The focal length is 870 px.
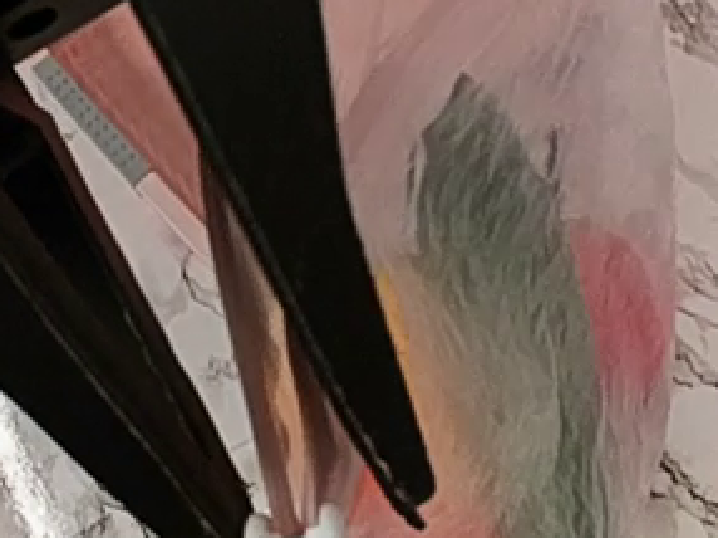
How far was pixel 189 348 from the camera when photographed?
41.5 cm

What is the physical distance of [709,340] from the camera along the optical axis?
42.5cm

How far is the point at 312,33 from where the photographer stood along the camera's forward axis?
69 millimetres

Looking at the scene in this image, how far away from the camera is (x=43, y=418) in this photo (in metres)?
0.07

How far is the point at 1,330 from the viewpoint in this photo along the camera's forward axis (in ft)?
0.23

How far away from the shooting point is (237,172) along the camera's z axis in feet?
0.23

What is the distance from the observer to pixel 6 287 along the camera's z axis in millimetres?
70

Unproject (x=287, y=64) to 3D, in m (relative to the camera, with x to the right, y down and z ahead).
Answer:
(-0.006, -0.017, 0.069)

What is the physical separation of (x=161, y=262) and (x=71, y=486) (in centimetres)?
12.0

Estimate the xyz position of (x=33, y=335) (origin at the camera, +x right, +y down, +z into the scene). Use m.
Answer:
(-0.028, 0.006, 0.072)

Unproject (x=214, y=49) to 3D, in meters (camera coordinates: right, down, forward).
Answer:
(-0.011, -0.018, 0.067)

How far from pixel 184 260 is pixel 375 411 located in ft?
1.16

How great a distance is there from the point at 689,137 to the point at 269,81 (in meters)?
0.43

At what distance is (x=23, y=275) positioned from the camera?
0.07 meters

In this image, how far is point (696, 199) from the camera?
446mm
